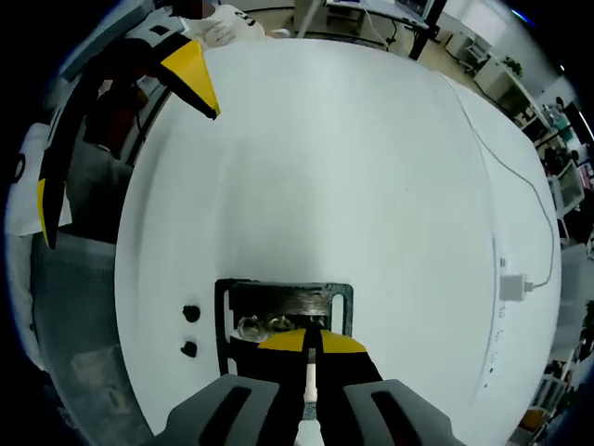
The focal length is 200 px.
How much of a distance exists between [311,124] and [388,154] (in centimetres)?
10.4

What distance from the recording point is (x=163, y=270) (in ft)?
0.592

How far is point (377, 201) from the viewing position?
0.674ft

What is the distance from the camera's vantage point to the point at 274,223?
196mm

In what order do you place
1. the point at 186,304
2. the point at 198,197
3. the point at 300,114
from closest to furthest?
the point at 186,304 < the point at 198,197 < the point at 300,114

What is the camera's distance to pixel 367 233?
199 millimetres

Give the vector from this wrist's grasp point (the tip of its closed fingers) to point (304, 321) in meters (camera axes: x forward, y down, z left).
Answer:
(0.015, 0.002, 0.005)

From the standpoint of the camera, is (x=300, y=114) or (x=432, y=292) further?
(x=300, y=114)

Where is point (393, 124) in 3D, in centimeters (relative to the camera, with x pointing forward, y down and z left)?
(22.8, -16.1, -12.3)

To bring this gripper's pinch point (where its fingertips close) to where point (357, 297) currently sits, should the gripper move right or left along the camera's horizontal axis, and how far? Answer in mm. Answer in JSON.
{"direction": "right", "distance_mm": 47}

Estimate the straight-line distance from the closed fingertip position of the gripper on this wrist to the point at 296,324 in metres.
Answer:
0.019

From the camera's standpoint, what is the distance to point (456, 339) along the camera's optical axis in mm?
180

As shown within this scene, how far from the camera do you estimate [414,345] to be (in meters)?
0.179

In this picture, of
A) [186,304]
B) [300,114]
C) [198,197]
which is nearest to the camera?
[186,304]

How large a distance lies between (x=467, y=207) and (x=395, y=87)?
235mm

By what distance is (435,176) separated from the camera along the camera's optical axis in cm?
21.7

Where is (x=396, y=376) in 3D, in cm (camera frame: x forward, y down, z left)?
(17.1, 16.3, -10.5)

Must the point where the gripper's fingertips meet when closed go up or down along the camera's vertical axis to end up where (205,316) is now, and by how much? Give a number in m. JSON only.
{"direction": "down", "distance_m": 0.021}

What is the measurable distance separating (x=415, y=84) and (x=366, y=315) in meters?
0.418

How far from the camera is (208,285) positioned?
0.181 meters

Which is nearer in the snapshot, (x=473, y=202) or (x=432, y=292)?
(x=432, y=292)

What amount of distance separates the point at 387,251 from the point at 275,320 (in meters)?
0.133

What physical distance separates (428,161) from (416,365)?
0.873ft

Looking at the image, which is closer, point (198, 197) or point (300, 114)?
point (198, 197)

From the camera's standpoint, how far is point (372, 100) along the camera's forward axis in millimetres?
235

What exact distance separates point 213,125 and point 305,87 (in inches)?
5.74

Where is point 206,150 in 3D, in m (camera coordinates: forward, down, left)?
(0.208, -0.108, 0.125)
